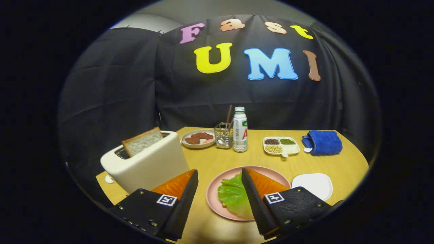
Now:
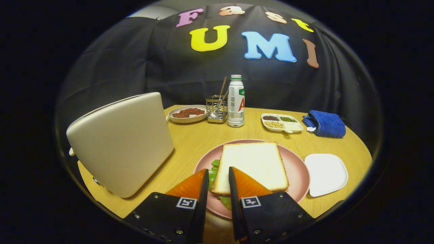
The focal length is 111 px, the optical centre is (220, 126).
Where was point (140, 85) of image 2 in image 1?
[151, 105]
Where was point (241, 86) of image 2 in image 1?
[244, 119]
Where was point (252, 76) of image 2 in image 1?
[255, 98]
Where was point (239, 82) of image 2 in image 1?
[243, 115]
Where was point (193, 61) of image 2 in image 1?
[199, 83]
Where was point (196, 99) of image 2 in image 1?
[205, 122]
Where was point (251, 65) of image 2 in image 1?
[255, 87]
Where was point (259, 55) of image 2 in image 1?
[262, 76]
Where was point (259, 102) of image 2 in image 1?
[262, 123]
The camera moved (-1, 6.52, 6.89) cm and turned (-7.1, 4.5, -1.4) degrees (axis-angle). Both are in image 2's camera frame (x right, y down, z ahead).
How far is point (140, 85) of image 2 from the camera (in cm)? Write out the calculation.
Match in image 1: (151, 105)
Lens distortion: too large to triangulate
Depth ≈ 72.2 cm
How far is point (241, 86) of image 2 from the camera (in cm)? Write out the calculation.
Match in image 1: (244, 119)
Lens distortion: too large to triangulate
Depth ≈ 33.6 cm
